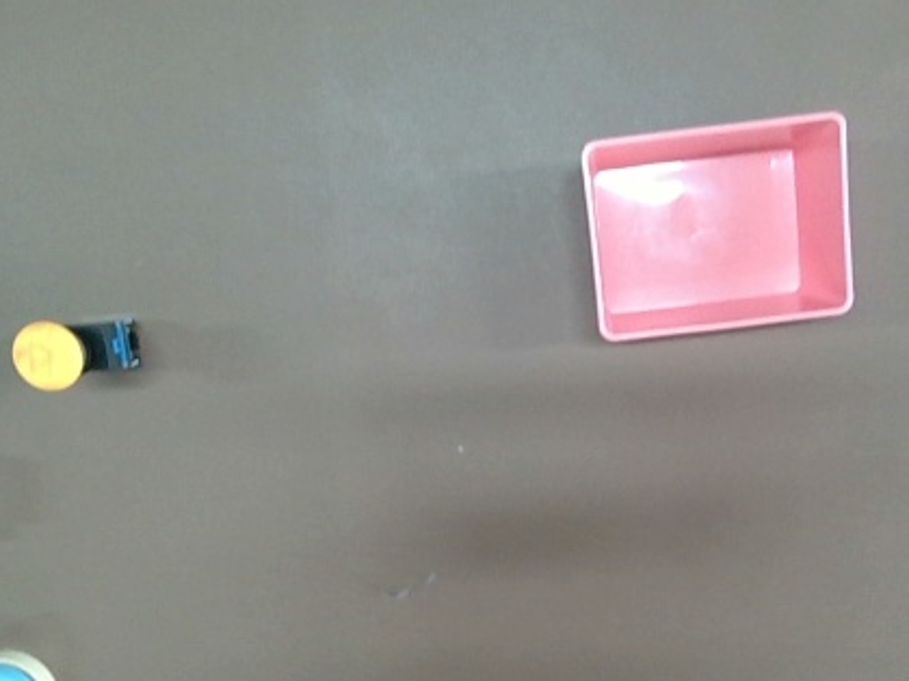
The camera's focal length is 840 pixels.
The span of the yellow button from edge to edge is 1.6 in.
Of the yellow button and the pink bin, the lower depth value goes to the yellow button.
